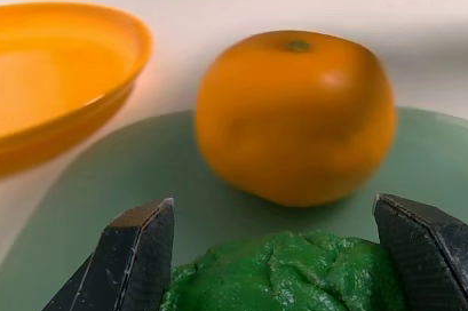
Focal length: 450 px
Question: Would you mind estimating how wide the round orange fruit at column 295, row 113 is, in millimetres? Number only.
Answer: 75

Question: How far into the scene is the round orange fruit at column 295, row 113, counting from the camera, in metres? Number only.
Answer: 0.148

